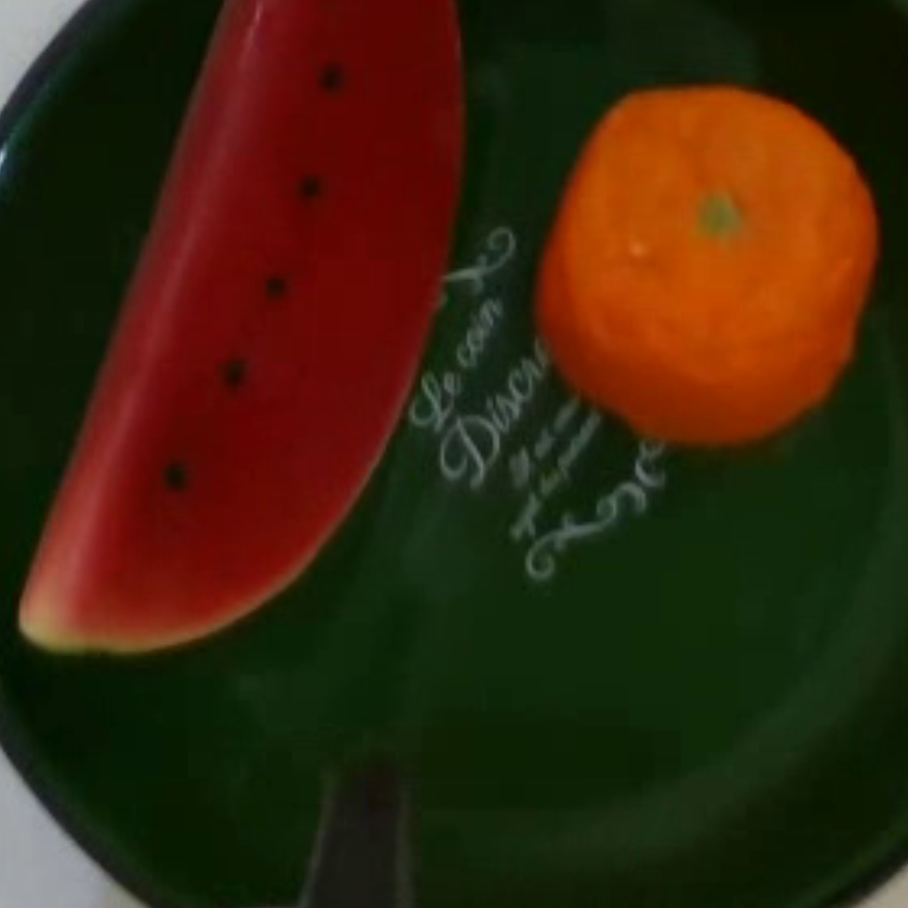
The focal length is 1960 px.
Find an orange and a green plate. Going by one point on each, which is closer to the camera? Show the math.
Orange: pixel (705, 267), depth ≈ 33.5 cm
Green plate: pixel (796, 659), depth ≈ 36.9 cm
Comparison: 33.5 < 36.9
Answer: orange
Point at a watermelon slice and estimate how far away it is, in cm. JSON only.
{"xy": [267, 241], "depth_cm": 33.8}
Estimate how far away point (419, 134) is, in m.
0.36
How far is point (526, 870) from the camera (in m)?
0.37
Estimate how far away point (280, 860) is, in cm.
37.0
